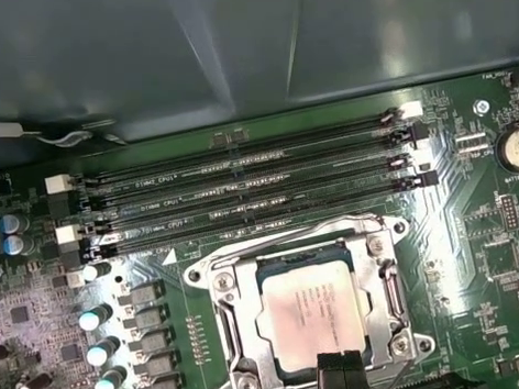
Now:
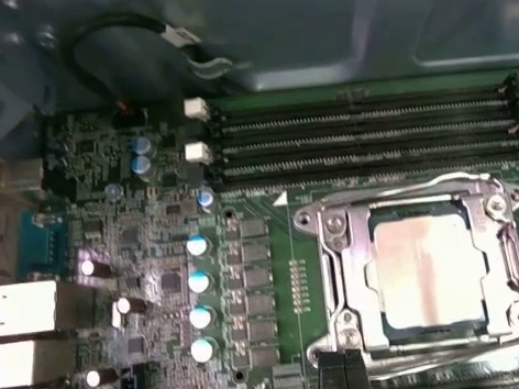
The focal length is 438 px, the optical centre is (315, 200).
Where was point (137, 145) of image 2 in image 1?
[5, 225]
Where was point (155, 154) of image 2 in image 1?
[28, 226]
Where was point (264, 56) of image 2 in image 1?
[124, 119]
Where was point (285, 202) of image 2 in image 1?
[174, 260]
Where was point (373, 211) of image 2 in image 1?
[260, 263]
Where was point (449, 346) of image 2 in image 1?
hidden
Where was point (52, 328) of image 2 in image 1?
out of view
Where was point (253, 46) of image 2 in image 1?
[107, 117]
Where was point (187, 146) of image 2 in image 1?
[57, 229]
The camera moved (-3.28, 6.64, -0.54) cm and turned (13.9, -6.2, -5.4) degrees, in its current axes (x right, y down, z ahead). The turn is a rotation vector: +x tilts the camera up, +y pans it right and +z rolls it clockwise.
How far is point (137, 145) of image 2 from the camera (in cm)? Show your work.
In image 1: (5, 225)
Lens distortion: small
Without the rotation = (5, 225) rotated by (-13.9, 6.2, 5.4) degrees = (56, 303)
Parallax in y = 303 - 145 = 158 px
Pixels from centre = 303 - 200 = 103 px
Depth = (focal length * move down - pixels from centre * move ahead) / parallax = (438 * 6.64 - 103 * (-0.54)) / 158 = (2908.32 - (-55.62)) / 158 = 2963.94 / 158 = 18.8 cm
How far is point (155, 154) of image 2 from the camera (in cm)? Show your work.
In image 1: (28, 226)
Lens distortion: small
Without the rotation = (28, 226) rotated by (-13.9, 6.2, 5.4) degrees = (77, 306)
Parallax in y = 306 - 154 = 152 px
Pixels from centre = 306 - 200 = 106 px
Depth = (focal length * move down - pixels from centre * move ahead) / parallax = (438 * 6.64 - 106 * (-0.54)) / 152 = (2908.32 - (-57.24)) / 152 = 2965.56 / 152 = 19.5 cm
